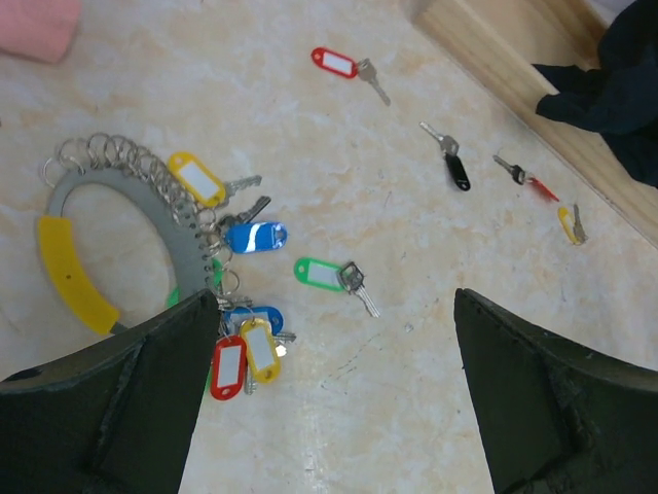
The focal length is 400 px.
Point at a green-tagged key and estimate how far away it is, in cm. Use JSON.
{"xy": [316, 273], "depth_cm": 32.7}
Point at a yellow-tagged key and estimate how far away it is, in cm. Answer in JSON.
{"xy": [263, 360], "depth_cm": 28.4}
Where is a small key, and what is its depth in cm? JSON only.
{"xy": [366, 69], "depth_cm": 40.8}
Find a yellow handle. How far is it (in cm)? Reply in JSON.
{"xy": [69, 278], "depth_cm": 24.1}
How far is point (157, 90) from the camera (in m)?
0.303
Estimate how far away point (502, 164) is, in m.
0.473
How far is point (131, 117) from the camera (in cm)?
28.9
